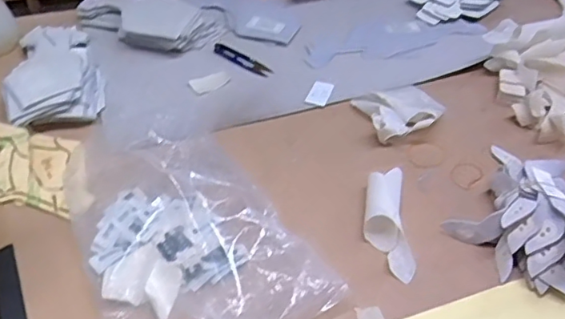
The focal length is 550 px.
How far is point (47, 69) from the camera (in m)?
0.706
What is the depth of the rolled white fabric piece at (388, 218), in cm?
56.8
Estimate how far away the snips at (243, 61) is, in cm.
79.9
